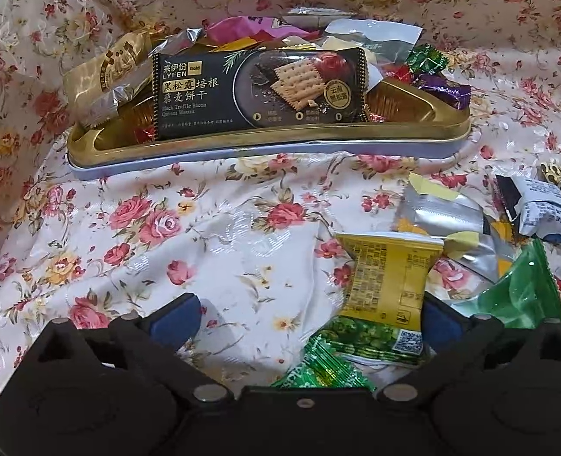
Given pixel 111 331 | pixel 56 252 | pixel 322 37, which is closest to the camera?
pixel 111 331

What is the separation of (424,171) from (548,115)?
22.7cm

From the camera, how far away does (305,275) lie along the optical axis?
0.158 metres

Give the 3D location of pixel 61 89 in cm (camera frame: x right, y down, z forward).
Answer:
(-20.7, -12.5, 23.0)

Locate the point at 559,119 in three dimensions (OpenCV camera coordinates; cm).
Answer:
(30.1, -11.8, 23.8)

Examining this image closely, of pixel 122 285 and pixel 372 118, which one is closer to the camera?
pixel 122 285

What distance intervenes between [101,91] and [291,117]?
0.159 meters

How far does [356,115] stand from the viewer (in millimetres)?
191

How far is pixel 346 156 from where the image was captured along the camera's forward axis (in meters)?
0.182

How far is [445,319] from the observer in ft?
0.332

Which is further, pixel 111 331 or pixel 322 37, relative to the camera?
pixel 322 37

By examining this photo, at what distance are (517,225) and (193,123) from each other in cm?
20.2

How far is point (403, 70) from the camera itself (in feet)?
0.675

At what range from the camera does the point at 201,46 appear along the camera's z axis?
237 mm

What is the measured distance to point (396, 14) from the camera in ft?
0.894

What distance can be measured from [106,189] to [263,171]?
0.355ft

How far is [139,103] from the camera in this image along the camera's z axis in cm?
19.7

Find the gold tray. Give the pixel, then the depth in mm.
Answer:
(269, 146), 183 mm
